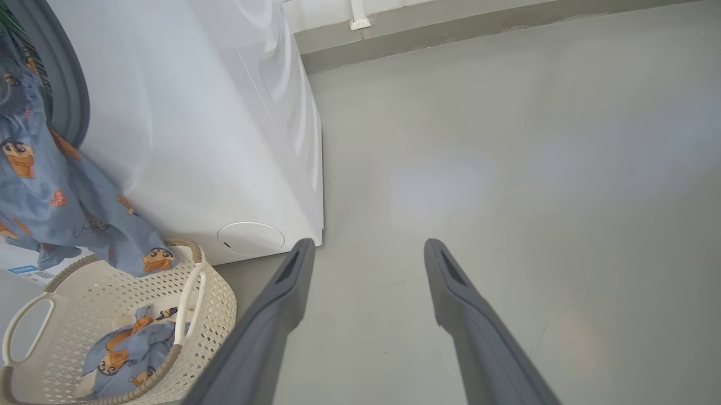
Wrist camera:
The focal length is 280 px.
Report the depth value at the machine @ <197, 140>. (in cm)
31.6 centimetres.
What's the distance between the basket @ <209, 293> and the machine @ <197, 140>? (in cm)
21.1 centimetres.
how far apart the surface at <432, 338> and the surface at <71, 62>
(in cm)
53.1 centimetres.
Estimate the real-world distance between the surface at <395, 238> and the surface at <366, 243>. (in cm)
5.5 centimetres.
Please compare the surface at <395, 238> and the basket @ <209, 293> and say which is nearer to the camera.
The basket @ <209, 293>.
